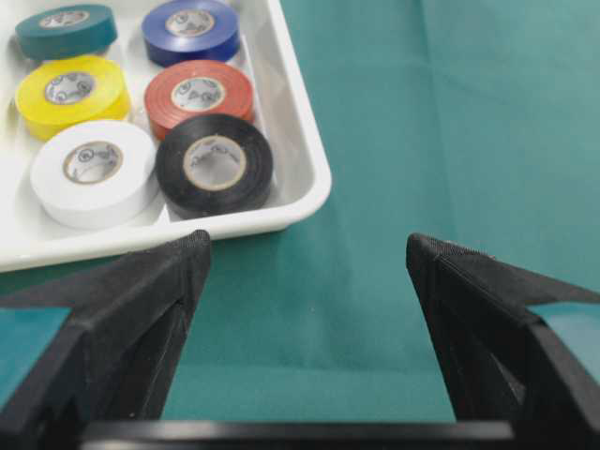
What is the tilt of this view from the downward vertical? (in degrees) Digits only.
39
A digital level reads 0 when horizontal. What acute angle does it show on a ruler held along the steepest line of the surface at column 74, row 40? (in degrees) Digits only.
70
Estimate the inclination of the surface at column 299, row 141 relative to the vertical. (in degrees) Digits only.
16
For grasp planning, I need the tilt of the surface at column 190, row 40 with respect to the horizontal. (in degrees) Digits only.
0
